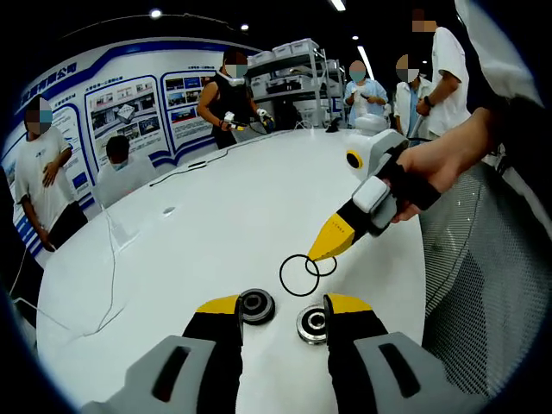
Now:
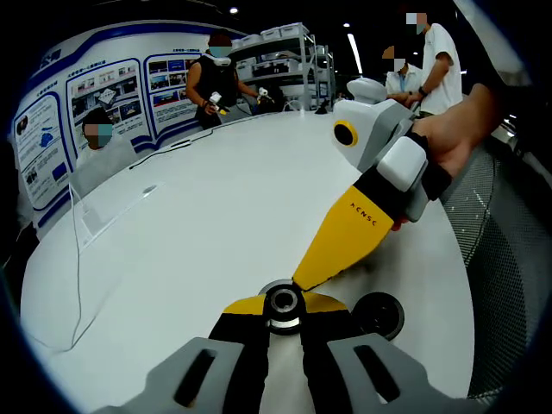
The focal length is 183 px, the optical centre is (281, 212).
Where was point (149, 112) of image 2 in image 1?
[167, 128]
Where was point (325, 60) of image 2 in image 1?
[337, 74]
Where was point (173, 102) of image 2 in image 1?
[191, 118]
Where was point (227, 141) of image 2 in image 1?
[239, 164]
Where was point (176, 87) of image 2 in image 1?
[193, 104]
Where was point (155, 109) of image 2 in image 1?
[173, 125]
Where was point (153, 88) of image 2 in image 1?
[170, 105]
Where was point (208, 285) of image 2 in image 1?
[211, 289]
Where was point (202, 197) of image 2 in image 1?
[212, 220]
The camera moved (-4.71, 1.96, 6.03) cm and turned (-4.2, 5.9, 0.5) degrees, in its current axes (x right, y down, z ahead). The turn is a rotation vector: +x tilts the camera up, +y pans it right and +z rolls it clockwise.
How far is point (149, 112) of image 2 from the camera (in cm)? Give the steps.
Same point in image 1: (167, 128)
Lens distortion: too large to triangulate
Depth ≈ 145.1 cm
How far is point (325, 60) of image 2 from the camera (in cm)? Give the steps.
Same point in image 1: (337, 74)
Lens distortion: too large to triangulate
Depth ≈ 245.1 cm
